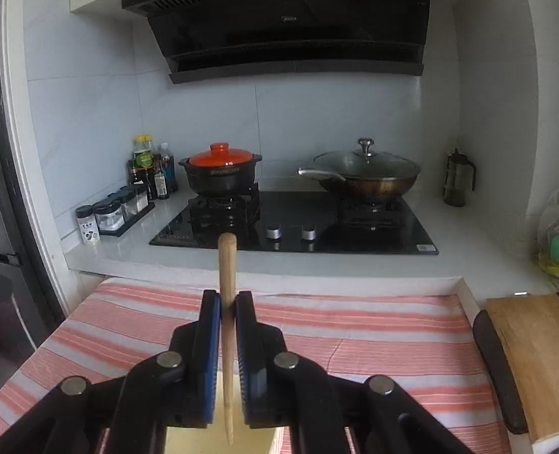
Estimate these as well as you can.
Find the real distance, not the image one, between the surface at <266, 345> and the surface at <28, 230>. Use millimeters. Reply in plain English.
They're about 857 mm apart.
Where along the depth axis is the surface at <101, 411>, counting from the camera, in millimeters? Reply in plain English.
The camera is 58 mm from the surface at <101, 411>.
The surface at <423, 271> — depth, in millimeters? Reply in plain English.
It's about 639 mm away.
